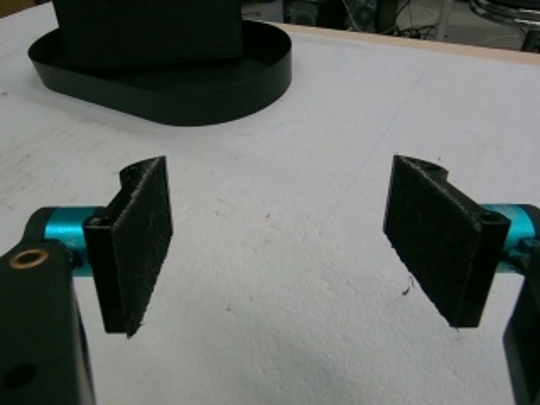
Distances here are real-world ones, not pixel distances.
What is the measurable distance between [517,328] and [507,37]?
2223 millimetres

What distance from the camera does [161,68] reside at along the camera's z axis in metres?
0.375

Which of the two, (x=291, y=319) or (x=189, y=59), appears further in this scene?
(x=189, y=59)

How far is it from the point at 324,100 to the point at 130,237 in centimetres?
25.0

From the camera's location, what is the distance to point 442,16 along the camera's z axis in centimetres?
155.1

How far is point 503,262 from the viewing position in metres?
0.084

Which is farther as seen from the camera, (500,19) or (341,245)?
(500,19)

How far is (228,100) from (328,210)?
0.404 ft

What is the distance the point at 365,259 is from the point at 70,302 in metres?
0.149

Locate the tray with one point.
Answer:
(171,90)

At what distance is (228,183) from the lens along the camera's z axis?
0.769 feet

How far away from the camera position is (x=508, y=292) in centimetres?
16.7

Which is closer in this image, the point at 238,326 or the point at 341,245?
the point at 238,326

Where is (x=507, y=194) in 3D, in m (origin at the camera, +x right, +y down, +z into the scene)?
(0.131, -0.004, 0.210)

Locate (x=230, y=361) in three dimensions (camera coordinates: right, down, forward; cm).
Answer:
(-1.7, 6.6, 15.1)

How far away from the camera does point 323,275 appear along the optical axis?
0.179m

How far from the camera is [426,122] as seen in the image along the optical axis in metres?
0.269

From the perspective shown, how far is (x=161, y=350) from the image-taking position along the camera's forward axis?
15.6cm
